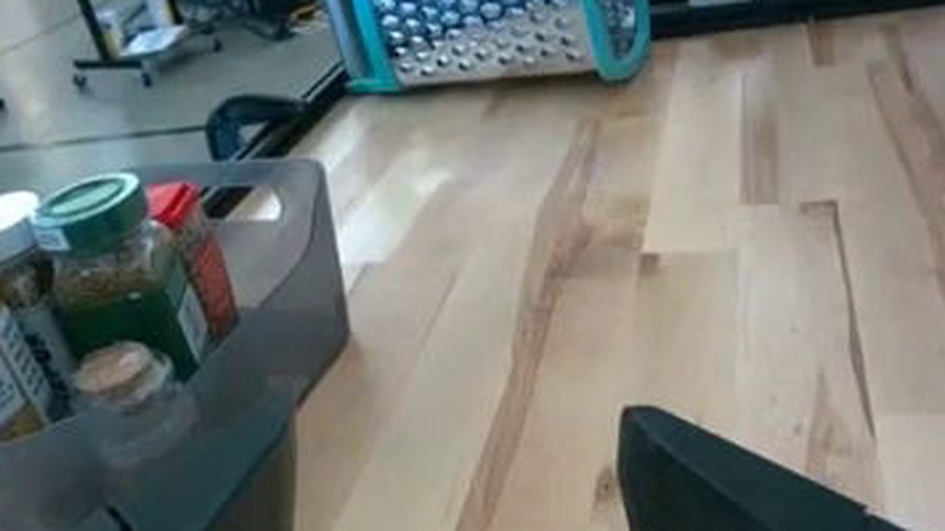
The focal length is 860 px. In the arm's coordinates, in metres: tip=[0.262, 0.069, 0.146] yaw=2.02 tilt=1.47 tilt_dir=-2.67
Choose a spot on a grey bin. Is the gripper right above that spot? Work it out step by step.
Grey bin: pixel (149, 426)
Spot straight below the gripper: below the image
Offset right in the image ≈ -0.111 m
Offset up in the image ≈ 0.152 m
Image right, in the arm's axes = (cos(yaw), sin(yaw)) = (cos(2.02), sin(2.02)) = (-0.434, 0.901)
Image up, in the arm's axes = (-sin(yaw), cos(yaw)) = (-0.901, -0.434)
Move = offset right × image right + offset up × image up = -0.111 × (-0.434, 0.901) + 0.152 × (-0.901, -0.434) = (-0.089, -0.166) m
Target = tip + move = (0.262, 0.069) + (-0.089, -0.166) = (0.173, -0.097) m
Distance to move = √((-0.089)² + (-0.166)²) = 0.188 m
Lined up (within 0.02 m)? 0.188 ≥ 0.02, so no
